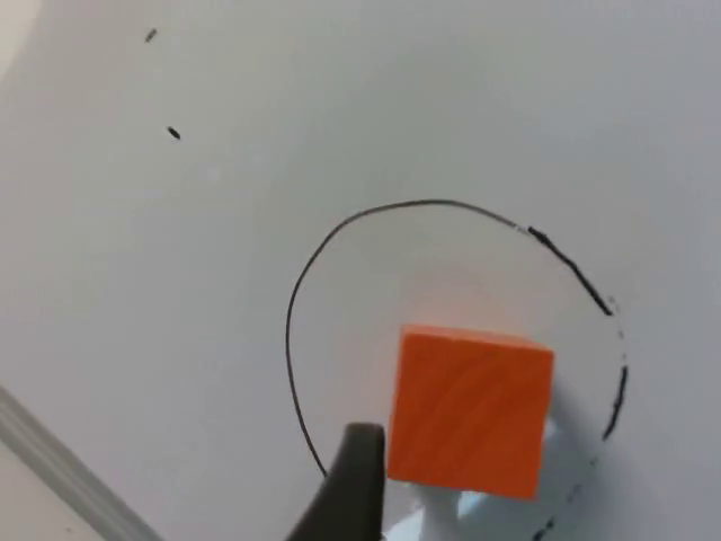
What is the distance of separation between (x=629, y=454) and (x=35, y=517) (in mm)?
243

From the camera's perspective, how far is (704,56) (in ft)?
0.867

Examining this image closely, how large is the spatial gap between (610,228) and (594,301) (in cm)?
2.9

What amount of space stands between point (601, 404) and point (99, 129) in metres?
0.225

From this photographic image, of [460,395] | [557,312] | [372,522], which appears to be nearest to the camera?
[372,522]

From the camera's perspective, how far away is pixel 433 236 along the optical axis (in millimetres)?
267

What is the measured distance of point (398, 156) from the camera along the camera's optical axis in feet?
0.878

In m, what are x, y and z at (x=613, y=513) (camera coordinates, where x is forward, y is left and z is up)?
(0.271, -0.099, -0.087)

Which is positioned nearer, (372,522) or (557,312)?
(372,522)

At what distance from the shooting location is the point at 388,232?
0.268 metres

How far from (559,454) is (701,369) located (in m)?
0.064

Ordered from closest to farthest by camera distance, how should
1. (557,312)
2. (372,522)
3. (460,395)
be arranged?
1. (372,522)
2. (460,395)
3. (557,312)

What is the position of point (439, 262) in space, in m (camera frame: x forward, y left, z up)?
(0.268, -0.031, 0.011)

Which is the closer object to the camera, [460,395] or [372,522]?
[372,522]

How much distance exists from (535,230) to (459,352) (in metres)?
0.074

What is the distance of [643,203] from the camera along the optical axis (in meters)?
0.266

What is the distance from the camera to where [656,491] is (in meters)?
0.270

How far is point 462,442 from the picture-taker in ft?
0.719

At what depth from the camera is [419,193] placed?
10.52 inches

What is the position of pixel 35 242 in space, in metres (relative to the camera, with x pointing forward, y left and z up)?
(0.279, 0.131, 0.019)

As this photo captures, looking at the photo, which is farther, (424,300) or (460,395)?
(424,300)

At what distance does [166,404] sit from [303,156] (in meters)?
0.114

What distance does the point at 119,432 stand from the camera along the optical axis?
281 millimetres
